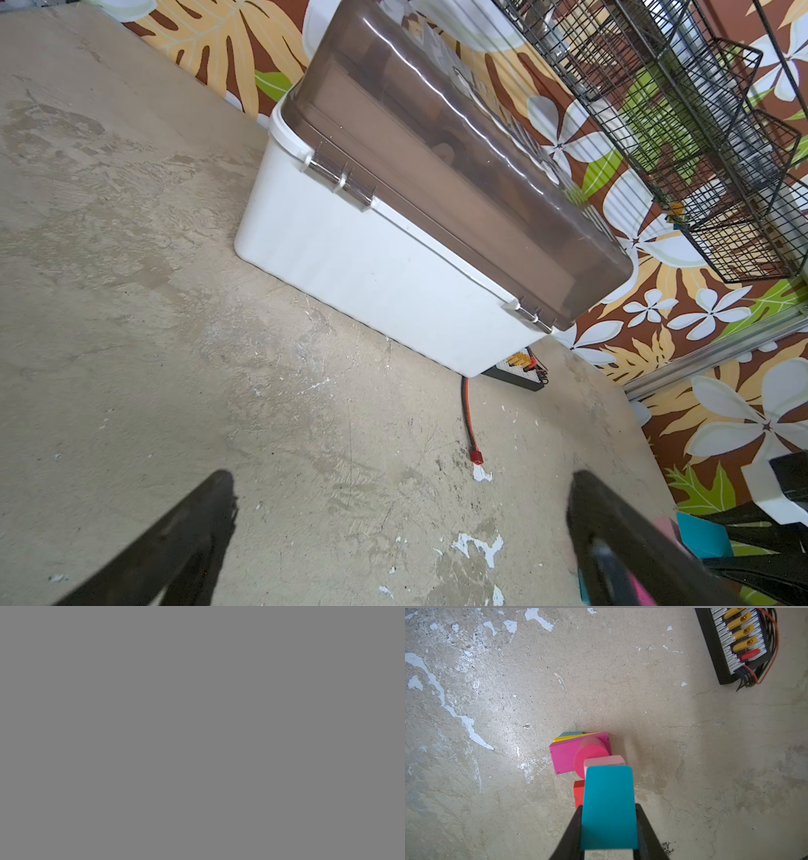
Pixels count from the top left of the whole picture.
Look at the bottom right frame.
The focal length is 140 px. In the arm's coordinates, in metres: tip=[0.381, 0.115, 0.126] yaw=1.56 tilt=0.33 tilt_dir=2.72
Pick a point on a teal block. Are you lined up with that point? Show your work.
Teal block: pixel (609, 804)
Spot straight below the gripper: (604, 814)
Gap right in the image ≈ 0.001 m
Gap up in the image ≈ 0.016 m
Image right, in the arm's axes = (cos(yaw), sin(yaw)) = (cos(1.56), sin(1.56)) = (0.011, 1.000)
Image up, in the arm's axes = (-sin(yaw), cos(yaw)) = (-1.000, 0.011)
Move = gap right * image right + gap up * image up = 0.001 * (0.011, 1.000) + 0.016 * (-1.000, 0.011) = (-0.016, 0.001) m
Target = tip + move = (0.381, 0.115) + (-0.016, 0.001) = (0.365, 0.116) m
Distance to move = sqrt((-0.016)^2 + 0.001^2) = 0.016 m
Lined up (within 0.02 m)? 0.016 < 0.02, so yes
